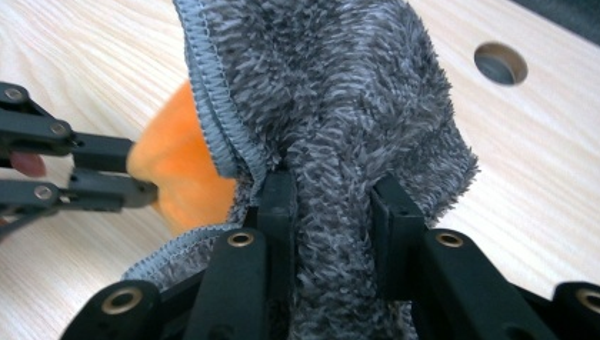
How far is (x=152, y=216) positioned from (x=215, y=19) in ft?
0.543

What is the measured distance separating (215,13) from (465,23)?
0.996ft

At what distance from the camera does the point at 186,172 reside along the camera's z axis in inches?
5.17

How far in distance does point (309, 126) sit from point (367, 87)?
19 mm

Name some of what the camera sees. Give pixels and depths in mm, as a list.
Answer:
- grey fleece cloth (335, 106): 87 mm

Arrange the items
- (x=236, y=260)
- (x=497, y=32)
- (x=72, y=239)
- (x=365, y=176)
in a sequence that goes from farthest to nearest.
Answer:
(x=497, y=32) > (x=72, y=239) > (x=365, y=176) > (x=236, y=260)

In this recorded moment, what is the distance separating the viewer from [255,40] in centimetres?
8.1

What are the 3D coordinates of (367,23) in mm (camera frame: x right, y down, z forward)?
(19, -42, 88)

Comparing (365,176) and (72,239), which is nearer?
(365,176)

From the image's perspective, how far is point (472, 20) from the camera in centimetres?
30.0

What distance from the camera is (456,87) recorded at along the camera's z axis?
267mm

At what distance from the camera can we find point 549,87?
276 mm

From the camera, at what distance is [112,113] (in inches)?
9.14

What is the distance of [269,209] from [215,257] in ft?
0.054

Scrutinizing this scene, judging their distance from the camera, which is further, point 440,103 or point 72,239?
point 72,239

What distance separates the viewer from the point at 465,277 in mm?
57

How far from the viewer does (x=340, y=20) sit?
9.0 cm

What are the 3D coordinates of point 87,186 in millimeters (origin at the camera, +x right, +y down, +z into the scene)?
(-97, 8, 142)
